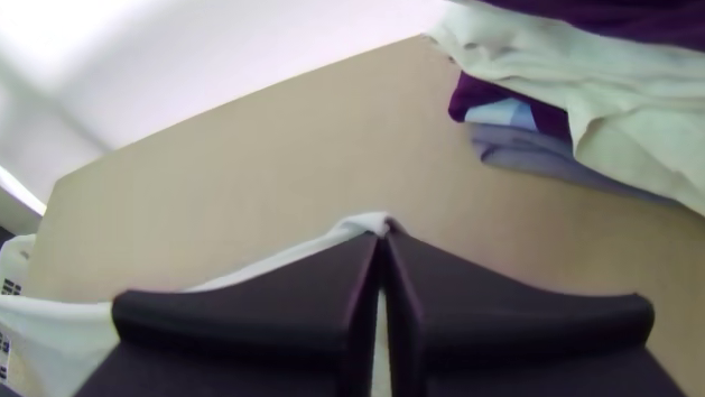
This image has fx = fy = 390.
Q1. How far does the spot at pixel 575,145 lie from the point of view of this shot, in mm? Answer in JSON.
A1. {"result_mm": 185}

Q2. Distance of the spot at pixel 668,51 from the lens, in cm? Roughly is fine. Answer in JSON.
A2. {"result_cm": 11}

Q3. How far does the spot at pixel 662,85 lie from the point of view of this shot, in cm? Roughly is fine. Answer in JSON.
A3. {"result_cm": 13}

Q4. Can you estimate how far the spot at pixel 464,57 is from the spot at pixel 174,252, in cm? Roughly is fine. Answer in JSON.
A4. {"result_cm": 33}

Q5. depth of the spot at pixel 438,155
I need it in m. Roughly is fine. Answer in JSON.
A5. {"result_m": 0.28}

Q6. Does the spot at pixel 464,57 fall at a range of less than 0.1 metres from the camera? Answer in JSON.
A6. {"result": false}

